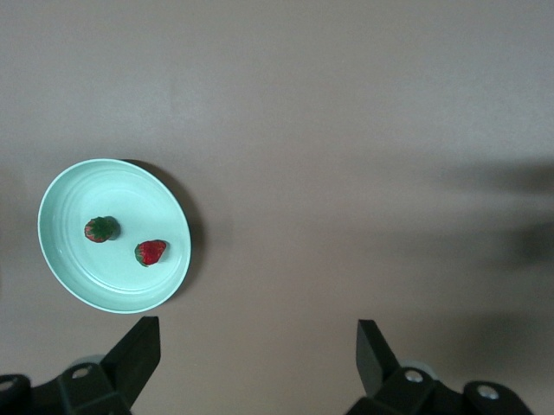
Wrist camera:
Question: Relative to my fingertips, how far to the side is the plate at <131, 195> (inches)? No need to be exact.
Answer: left 7

Question: Is the gripper going to be short of the plate at <131, 195> even after moving 20 in in the direction it points? Answer yes or no.
Answer: No.

Question: Is it an upward or downward move in the gripper's image to point at the plate at <131, 195>?
Answer: up

